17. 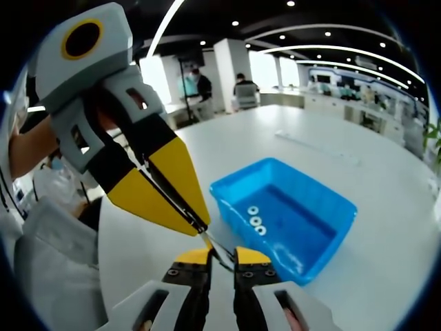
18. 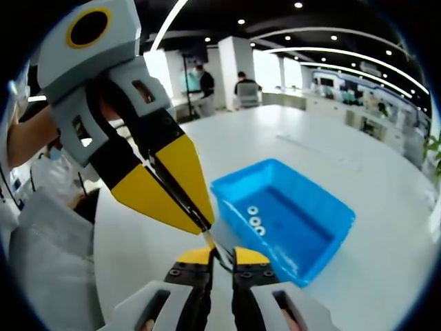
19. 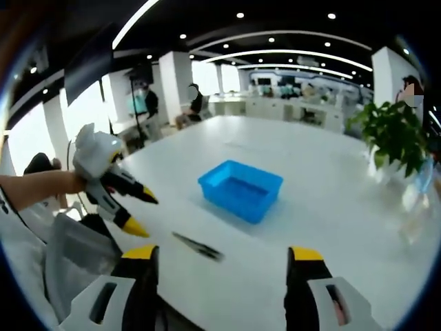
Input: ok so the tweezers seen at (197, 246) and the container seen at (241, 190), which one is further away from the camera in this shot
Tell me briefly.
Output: The container, by depth.
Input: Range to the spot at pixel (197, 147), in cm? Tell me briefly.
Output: Depth: 66.5 cm.
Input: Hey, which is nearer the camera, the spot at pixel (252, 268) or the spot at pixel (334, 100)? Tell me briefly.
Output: The spot at pixel (252, 268), by the look of it.
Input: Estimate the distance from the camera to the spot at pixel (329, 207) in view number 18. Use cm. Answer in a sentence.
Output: Its depth is about 16.0 cm.
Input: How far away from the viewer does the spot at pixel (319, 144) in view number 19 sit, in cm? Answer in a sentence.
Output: It's roughly 61.9 cm from the lens.
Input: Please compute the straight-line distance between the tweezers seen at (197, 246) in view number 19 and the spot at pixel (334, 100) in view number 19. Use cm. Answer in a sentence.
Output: It's about 534.5 cm.
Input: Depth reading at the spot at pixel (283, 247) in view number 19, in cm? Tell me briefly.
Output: Around 23.8 cm.
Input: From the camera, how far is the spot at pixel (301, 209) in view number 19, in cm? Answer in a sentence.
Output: It's 31.1 cm away.
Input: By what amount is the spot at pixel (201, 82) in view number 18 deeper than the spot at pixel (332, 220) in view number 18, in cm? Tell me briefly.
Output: Estimated 161.5 cm.
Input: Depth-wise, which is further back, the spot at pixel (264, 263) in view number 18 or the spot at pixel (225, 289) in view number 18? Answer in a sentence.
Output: The spot at pixel (225, 289) in view number 18 is further away.
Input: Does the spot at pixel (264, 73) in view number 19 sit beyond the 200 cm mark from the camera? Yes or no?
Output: yes
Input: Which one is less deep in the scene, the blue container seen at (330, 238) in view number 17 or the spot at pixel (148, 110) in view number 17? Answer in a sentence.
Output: The spot at pixel (148, 110) in view number 17 is in front.
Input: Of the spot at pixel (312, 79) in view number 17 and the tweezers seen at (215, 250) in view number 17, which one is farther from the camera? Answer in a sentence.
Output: The farther one is the spot at pixel (312, 79) in view number 17.
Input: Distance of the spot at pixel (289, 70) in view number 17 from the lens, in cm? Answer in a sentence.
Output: It's roughly 387.8 cm from the lens.
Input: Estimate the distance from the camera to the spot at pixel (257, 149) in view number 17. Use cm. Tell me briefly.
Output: Around 39.9 cm.
